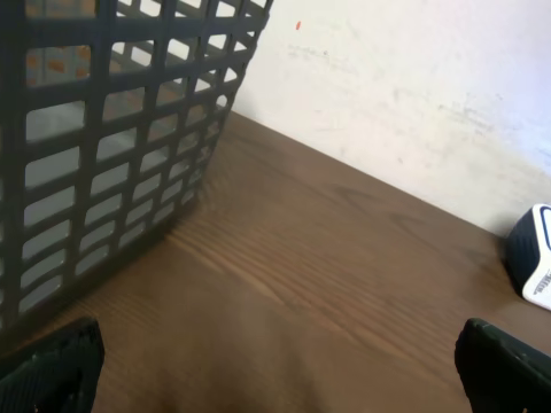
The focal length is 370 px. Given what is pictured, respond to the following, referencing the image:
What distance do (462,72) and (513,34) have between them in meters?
0.072

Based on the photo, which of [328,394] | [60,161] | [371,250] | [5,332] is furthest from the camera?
[371,250]

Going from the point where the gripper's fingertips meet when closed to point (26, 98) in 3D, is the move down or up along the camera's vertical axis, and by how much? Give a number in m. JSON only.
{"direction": "up", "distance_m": 0.071}

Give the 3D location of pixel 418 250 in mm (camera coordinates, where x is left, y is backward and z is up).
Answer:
(-184, -478, -57)

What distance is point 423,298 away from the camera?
0.403 metres

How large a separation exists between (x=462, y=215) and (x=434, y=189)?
0.202 ft

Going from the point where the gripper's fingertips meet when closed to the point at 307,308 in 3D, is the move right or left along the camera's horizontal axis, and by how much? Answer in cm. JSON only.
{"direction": "right", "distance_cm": 2.9}

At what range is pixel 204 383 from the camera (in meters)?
0.251

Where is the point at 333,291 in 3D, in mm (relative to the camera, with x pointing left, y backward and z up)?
(-57, -365, -84)

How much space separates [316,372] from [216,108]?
215 millimetres

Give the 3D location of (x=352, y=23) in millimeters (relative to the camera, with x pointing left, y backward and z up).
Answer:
(-112, -535, 264)

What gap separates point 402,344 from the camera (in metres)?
0.338

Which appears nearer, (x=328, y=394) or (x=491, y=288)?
(x=328, y=394)

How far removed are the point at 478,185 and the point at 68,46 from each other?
588mm

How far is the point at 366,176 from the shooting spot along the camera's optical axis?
613 millimetres

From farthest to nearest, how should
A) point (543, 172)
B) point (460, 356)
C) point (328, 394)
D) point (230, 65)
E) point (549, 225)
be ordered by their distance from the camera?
point (543, 172), point (549, 225), point (328, 394), point (230, 65), point (460, 356)

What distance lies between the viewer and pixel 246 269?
352 mm

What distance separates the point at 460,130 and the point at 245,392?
480 millimetres

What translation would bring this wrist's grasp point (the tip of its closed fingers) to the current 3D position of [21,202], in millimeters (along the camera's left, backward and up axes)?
(104, -57, 36)

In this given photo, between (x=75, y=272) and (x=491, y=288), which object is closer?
(x=75, y=272)

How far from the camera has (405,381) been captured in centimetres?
30.6

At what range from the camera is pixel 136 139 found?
0.198m

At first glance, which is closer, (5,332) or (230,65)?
(5,332)

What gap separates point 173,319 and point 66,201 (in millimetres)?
132

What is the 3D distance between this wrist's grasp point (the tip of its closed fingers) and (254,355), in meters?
0.203

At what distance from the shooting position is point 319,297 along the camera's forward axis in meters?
0.353

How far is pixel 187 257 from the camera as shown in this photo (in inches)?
13.38
